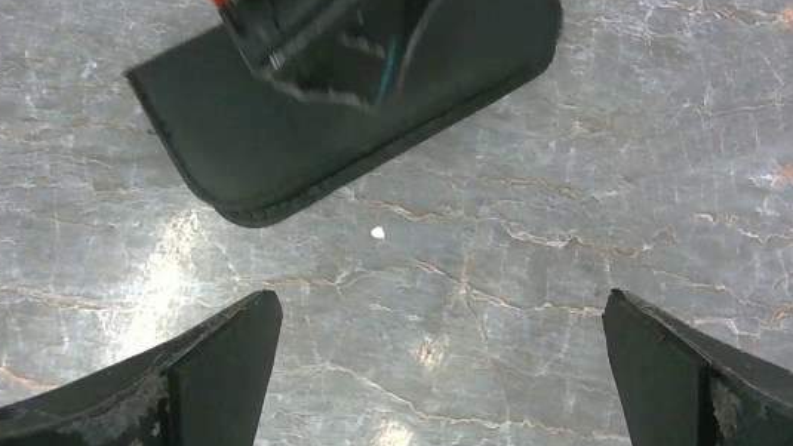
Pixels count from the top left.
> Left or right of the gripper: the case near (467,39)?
right
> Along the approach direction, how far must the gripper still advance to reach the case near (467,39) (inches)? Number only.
8
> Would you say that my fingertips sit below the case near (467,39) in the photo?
yes
